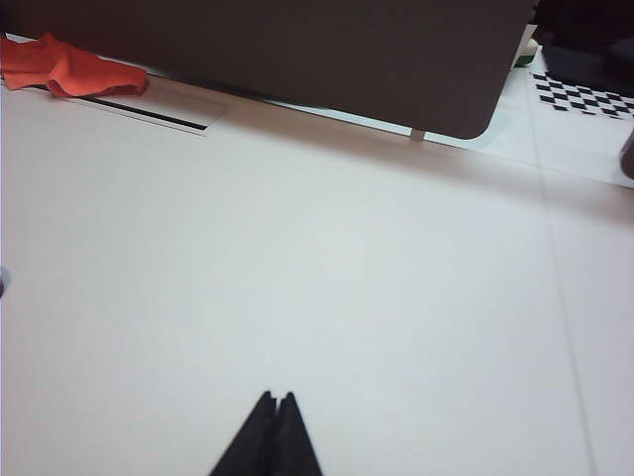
Please give distance of point (206, 99) from point (244, 376).
A: 0.55 m
B: 0.29 m
A
Assess if point (502, 390) is at a larger distance from the camera than point (604, 160).
A: No
B: Yes
A
From the camera's point of view, is point (525, 188) more than 1 m away?
A: Yes
B: No
B
Which of point (473, 29) or point (244, 376) is the shorter distance from the camera?
A: point (244, 376)
B: point (473, 29)
A
